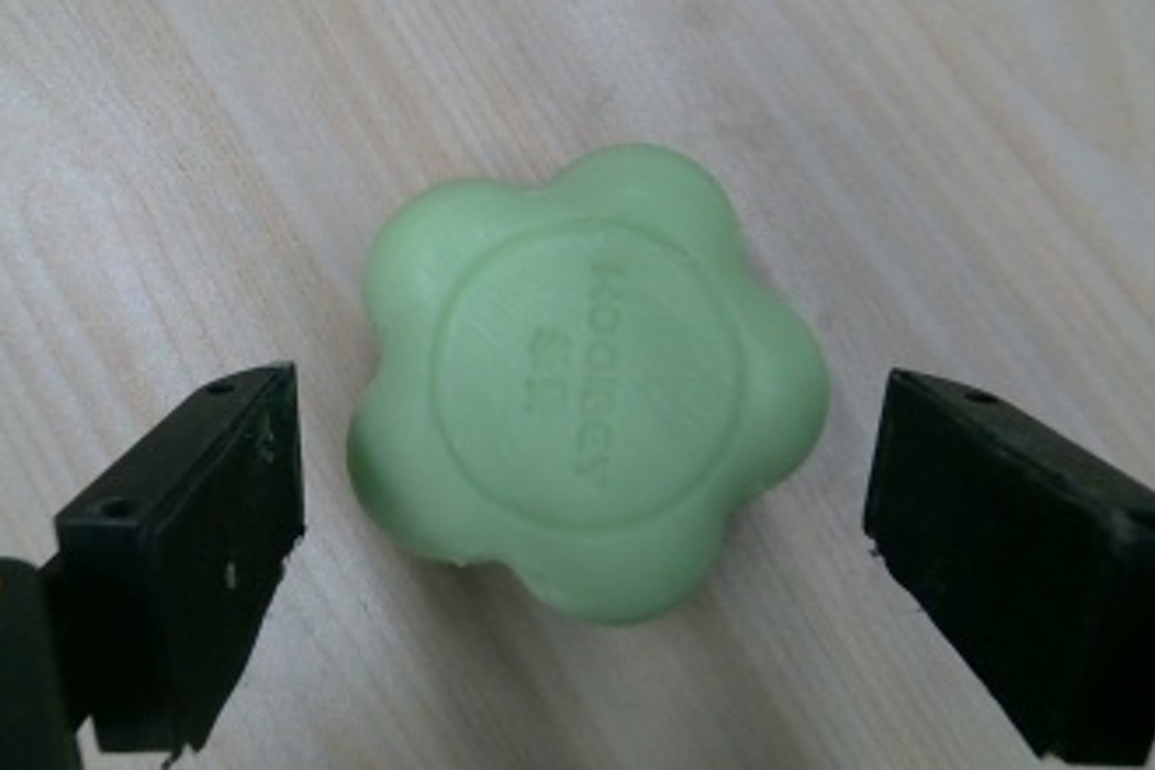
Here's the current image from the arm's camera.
The range from the camera to the green soap is 9 cm.
Width-wise, the green soap comes in at 6 cm.
